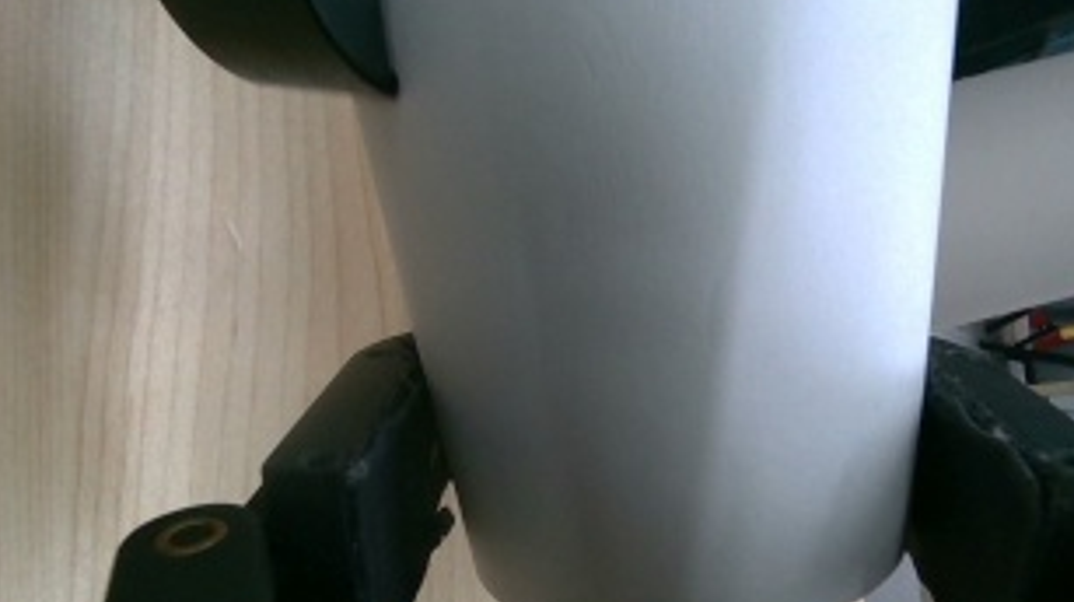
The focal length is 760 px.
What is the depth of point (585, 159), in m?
0.06
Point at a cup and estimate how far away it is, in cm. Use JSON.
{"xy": [666, 278], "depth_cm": 6.6}
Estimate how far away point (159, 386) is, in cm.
18.4
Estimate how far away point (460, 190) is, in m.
0.07
